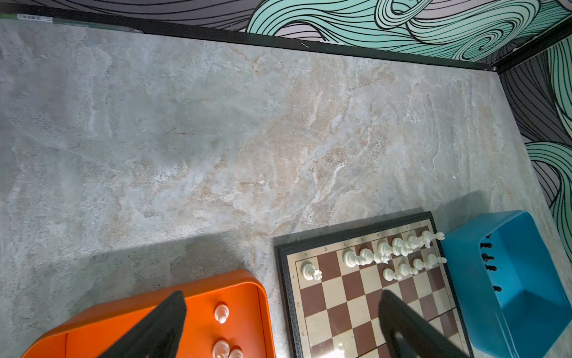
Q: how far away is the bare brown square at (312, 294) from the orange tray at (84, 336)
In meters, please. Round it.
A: About 0.24m apart.
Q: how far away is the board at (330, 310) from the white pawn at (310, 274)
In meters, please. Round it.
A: About 0.06m apart.
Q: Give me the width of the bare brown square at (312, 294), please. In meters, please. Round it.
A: About 0.03m, judging by the image.
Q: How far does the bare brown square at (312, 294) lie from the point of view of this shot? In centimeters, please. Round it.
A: About 26cm from the camera.
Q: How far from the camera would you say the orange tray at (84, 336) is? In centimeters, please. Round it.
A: Looks like 19cm.
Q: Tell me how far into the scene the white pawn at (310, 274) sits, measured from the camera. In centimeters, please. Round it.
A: About 25cm from the camera.
